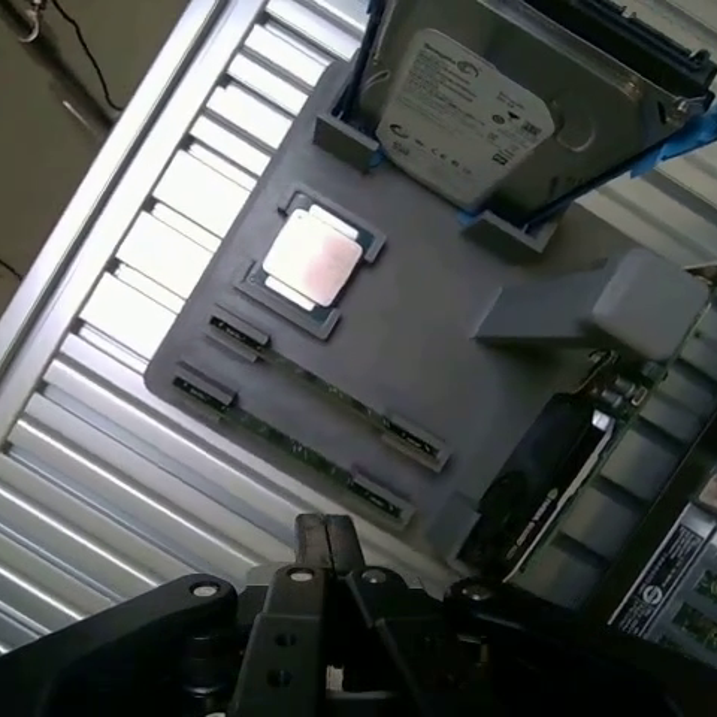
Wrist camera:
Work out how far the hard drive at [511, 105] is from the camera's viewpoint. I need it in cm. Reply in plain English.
Roughly 20.7 centimeters from the viewpoint.
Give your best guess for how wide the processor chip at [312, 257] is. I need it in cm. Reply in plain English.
Just about 4.2 centimeters.
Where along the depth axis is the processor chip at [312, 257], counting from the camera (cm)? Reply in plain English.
Around 30.4 centimeters.
